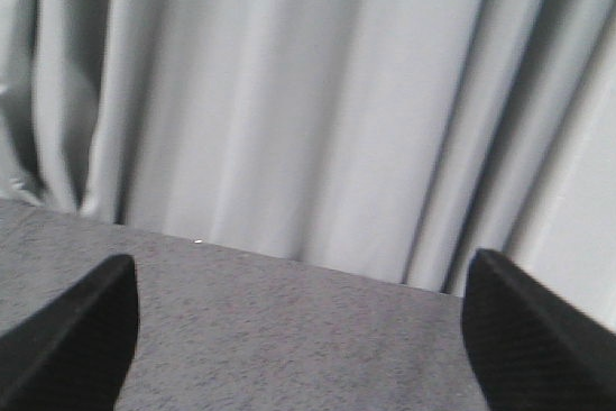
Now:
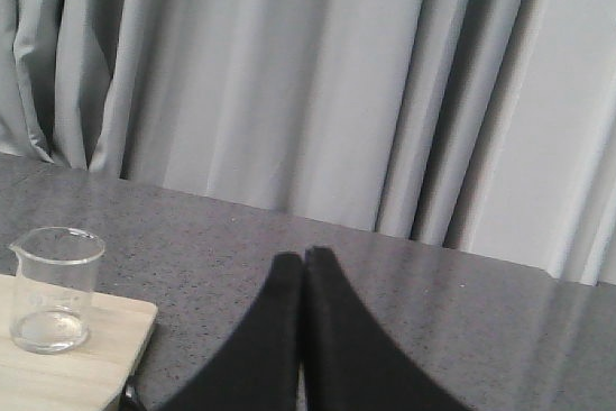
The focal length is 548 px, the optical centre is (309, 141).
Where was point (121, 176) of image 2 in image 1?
[116, 221]
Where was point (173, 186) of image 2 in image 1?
[174, 230]
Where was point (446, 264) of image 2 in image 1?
hidden
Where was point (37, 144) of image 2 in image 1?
[21, 187]
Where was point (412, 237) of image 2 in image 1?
[445, 288]
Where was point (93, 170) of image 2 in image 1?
[84, 215]
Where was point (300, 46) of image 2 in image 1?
[318, 80]
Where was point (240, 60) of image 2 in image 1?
[247, 97]
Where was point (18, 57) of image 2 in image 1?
out of view
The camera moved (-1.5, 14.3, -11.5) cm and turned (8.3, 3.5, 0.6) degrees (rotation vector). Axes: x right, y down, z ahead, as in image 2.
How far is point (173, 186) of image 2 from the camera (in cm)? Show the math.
In image 1: (174, 230)
Lens distortion: small
Corrected for the turn = (174, 230) rotated by (-8.3, -3.5, -0.6) degrees = (134, 318)
Parallax in y = 318 − 186 = 132 px
Pixels from centre = 318 − 141 = 177 px
Depth = (focal length × move down − pixels from centre × move ahead) ÷ parallax = (548 × 14.3 − 177 × (-11.5)) ÷ 132 = (7836.4 − (-2035.5)) ÷ 132 = 9871.9 ÷ 132 = 74.8 cm
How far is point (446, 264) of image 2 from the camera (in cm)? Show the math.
In image 1: hidden, so can't triangulate
Estimated depth ≈ 69.5 cm
